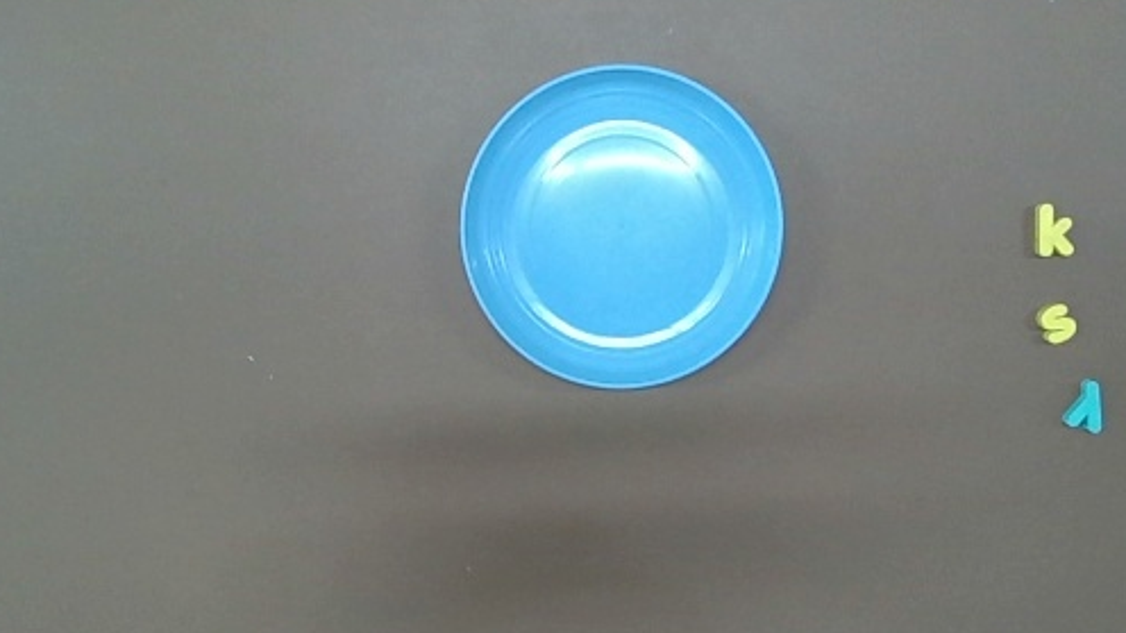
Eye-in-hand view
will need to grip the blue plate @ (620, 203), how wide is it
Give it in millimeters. 196 millimetres
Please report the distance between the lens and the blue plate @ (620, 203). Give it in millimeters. 554 millimetres
